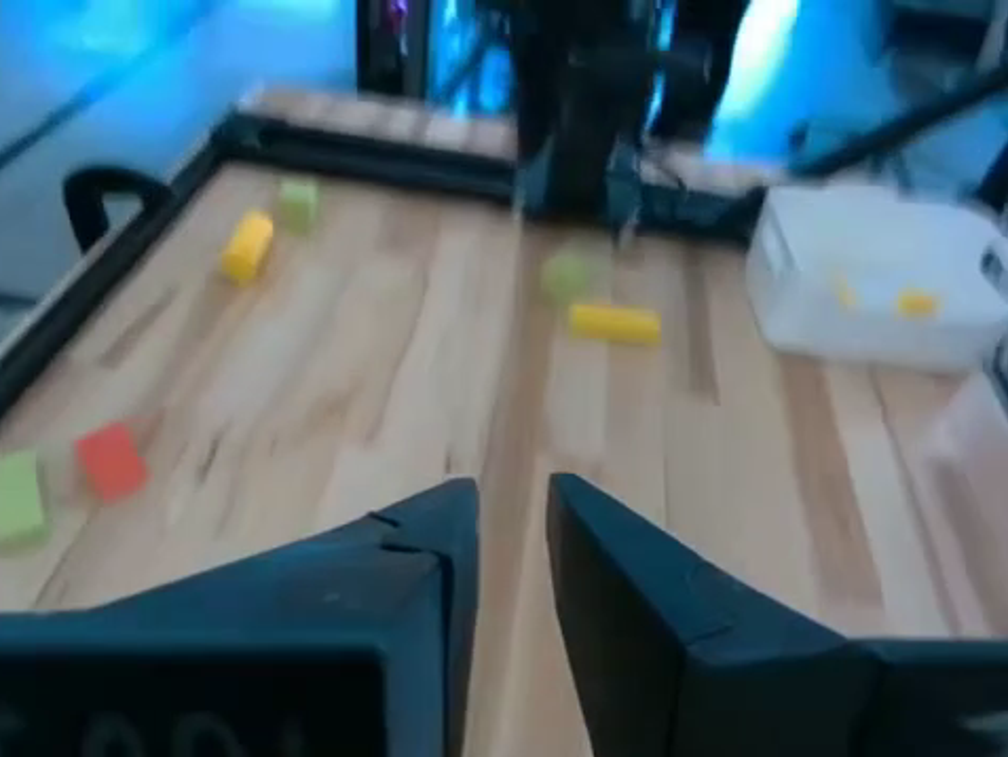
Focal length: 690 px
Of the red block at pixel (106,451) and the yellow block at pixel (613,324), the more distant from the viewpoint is the yellow block.
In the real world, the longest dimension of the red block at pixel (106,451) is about 4.6 cm.
